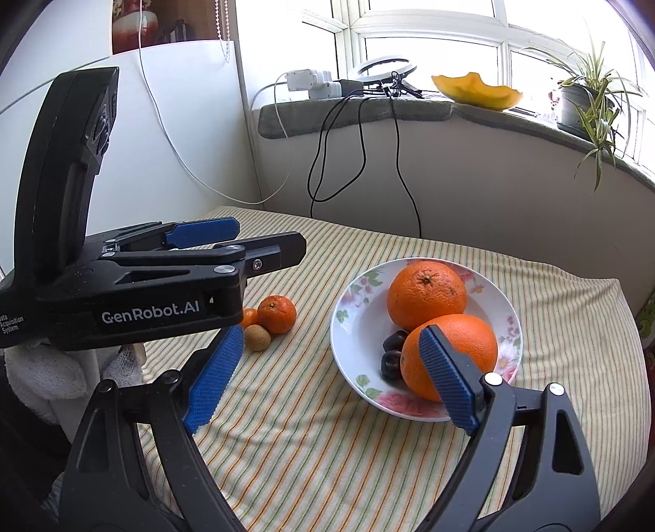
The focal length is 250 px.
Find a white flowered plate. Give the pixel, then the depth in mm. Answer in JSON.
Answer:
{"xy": [356, 327], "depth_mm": 223}

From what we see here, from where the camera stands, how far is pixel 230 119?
49.3 centimetres

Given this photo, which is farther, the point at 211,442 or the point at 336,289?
the point at 336,289

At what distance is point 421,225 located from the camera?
1.627 feet

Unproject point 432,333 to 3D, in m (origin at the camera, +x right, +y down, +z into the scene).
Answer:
(0.047, 0.034, 0.105)

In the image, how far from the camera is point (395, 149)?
42.7 centimetres

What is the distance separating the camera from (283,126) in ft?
1.63

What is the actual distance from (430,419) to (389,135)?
0.44 metres

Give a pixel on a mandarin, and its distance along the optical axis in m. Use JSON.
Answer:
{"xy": [277, 313], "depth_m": 0.234}

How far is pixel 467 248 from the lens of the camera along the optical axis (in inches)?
12.84

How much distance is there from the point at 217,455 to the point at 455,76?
580 mm

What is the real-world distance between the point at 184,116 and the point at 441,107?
0.49 metres

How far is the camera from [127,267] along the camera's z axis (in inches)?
2.68

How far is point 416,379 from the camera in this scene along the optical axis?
0.478ft

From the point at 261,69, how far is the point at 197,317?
2.231ft

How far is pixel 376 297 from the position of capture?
0.25 metres

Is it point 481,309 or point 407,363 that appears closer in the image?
point 407,363

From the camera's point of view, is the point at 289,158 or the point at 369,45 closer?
the point at 289,158

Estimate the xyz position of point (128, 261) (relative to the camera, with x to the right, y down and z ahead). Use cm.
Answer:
(-7.7, 0.1, 7.3)

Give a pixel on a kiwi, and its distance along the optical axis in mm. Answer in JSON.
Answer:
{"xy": [257, 337], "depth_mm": 223}
